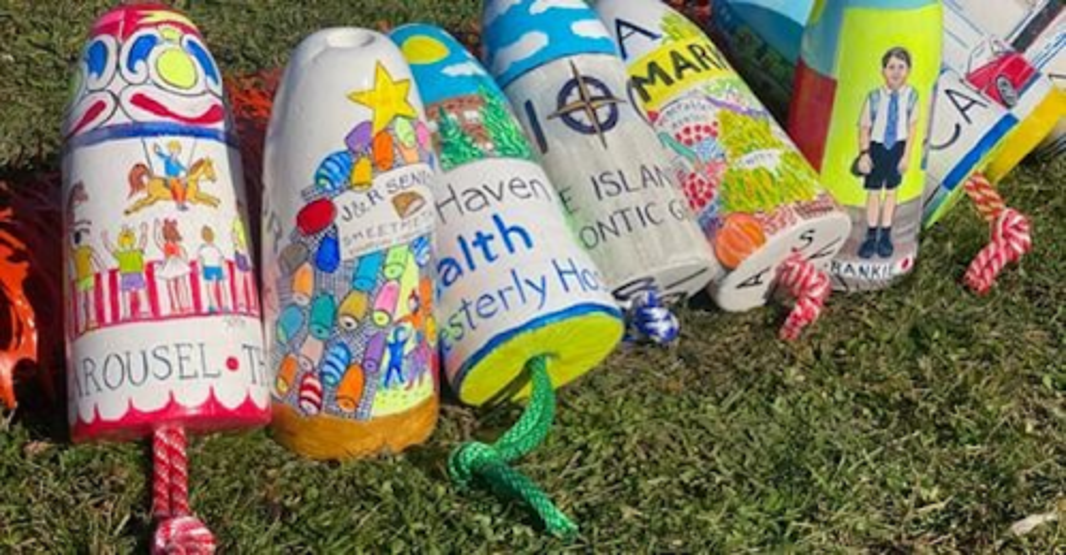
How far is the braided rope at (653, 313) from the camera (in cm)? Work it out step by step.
Endpoints: (654, 289), (654, 343)
True span ≈ 9.7 cm
Apparent span = 343 − 289 = 54 px
Focal length ≈ 1710 px
Depth = focal length × true span ÷ apparent span = 1710 × 9.7 ÷ 54 = 307.2 cm
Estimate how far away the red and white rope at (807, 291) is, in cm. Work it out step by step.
Endpoints: (792, 254), (796, 338)
True span ≈ 15.5 cm
Apparent span = √((796 − 792)² + (338 − 254)²) = 84 px
Depth = focal length × true span ÷ apparent span = 1710 × 15.5 ÷ 84 = 315.5 cm
